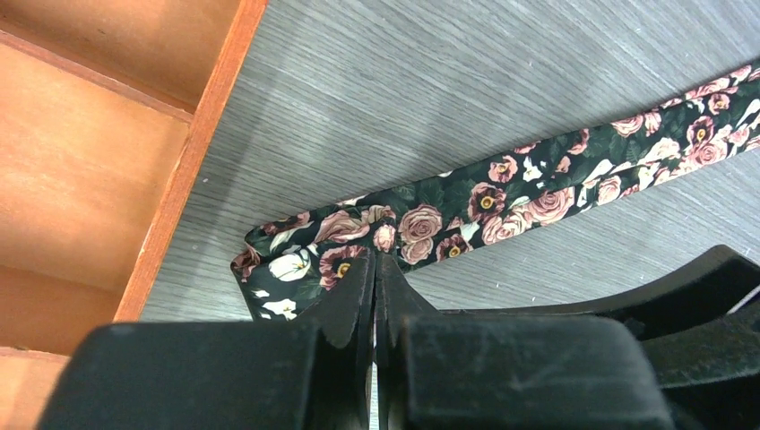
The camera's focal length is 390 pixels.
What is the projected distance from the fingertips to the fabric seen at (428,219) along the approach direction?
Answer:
0.040 m forward.
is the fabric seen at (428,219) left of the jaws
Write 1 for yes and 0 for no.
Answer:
0
